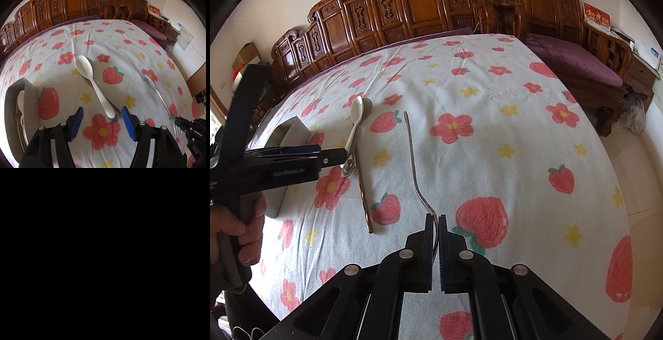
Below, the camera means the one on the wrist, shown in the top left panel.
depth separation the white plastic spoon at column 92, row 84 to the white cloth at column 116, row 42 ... 3.1 in
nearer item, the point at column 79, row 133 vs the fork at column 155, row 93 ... The point at column 79, row 133
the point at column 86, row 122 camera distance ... 5.3 in
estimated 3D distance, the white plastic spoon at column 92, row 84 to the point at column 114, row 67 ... 2.9 in
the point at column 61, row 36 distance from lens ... 10.7 in
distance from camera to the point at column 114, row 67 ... 7.6 in
